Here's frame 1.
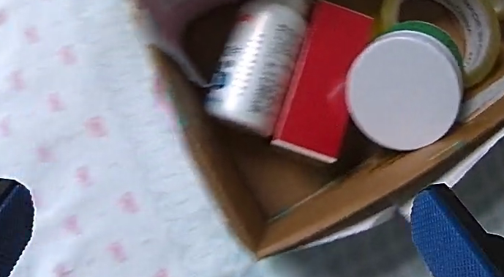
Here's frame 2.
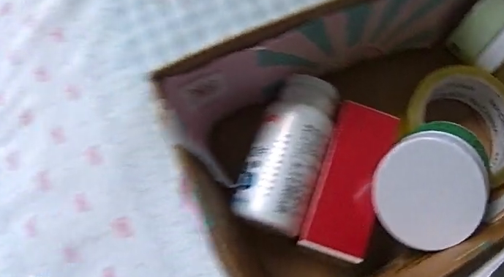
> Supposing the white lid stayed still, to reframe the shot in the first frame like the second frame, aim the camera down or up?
up
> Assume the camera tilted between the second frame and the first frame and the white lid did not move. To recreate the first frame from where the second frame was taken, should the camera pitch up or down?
down
